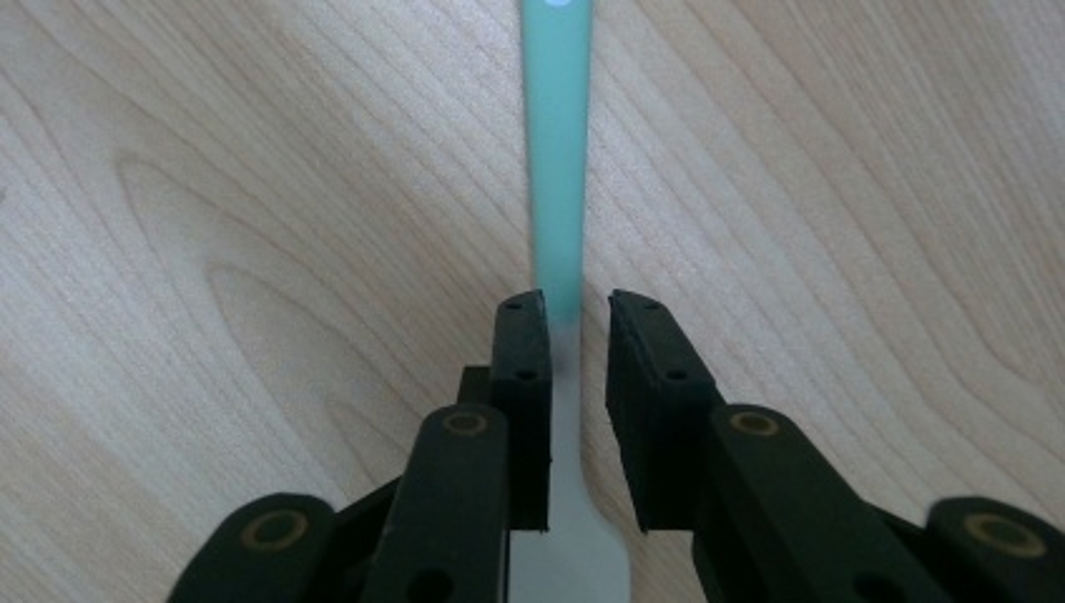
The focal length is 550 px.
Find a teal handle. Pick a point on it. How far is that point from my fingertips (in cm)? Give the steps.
Where the fingertips would meet: pixel (574, 343), depth ~ 11.2 cm
Teal handle: pixel (561, 219), depth ~ 11.7 cm
Ahead = object depth - fingertip depth = 11.7 - 11.2 = 0.5 cm
Right of the fingertips ~ -0.2 cm
Down from the fingertips ~ -2.6 cm
Distance = sqrt(ahead**2 + right**2 + down**2) = sqrt(0.5**2 + (-0.2)**2 + (-2.6)**2) = 2.7 cm
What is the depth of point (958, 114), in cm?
12.0
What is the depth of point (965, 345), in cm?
12.8
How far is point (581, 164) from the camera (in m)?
0.115
